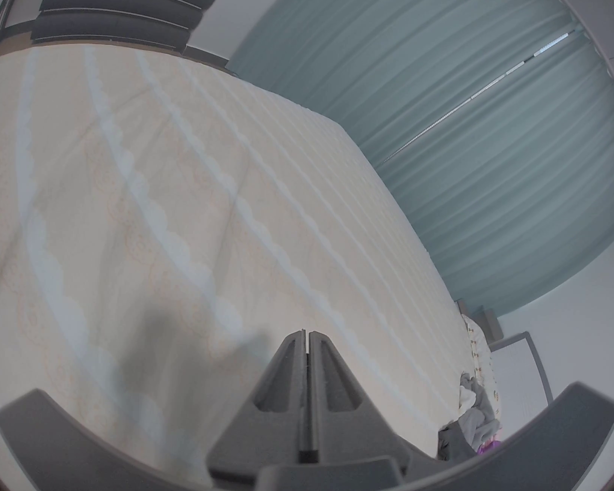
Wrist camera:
The range from the camera to the spot at pixel (170, 209) is 0.123 meters.
Measured point to point, the spot at pixel (170, 209) and the spot at pixel (152, 131) are 0.090 meters apart.
The range from the camera to the spot at pixel (402, 240) is 0.612 meters.
